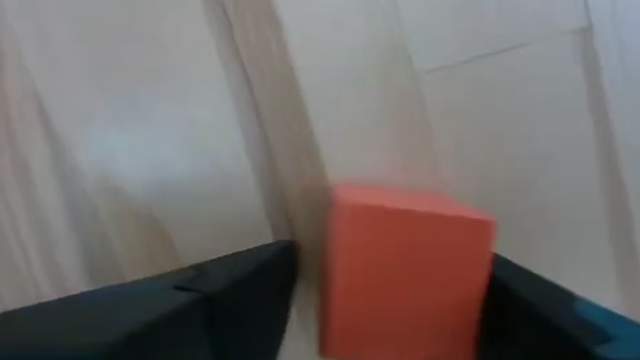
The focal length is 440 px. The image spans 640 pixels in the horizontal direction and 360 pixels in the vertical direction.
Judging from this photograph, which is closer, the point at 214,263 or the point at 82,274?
the point at 214,263

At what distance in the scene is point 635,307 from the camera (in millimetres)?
113

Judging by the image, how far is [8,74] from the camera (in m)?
0.103

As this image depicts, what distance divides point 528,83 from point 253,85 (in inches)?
2.61

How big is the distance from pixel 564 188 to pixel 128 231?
10.8 cm

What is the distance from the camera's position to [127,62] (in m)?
0.104

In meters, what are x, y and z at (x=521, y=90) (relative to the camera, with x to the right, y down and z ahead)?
(0.049, -0.022, 0.106)

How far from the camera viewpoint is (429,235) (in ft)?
0.252

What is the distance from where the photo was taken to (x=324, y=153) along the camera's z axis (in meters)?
0.107

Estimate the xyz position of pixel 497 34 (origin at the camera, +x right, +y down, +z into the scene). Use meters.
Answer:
(0.042, -0.035, 0.105)

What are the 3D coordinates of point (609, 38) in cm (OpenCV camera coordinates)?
(7.0, -3.4, 10.5)

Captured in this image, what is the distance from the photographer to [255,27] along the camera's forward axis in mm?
103

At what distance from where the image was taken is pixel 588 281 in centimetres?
11.2

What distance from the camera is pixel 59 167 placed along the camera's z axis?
10.6cm

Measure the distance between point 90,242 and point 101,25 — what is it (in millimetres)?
52

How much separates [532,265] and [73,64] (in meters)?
0.122

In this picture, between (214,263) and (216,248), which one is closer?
(214,263)

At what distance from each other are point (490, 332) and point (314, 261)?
0.146 feet

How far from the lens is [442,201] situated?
0.313 feet

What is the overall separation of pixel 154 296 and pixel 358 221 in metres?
0.035
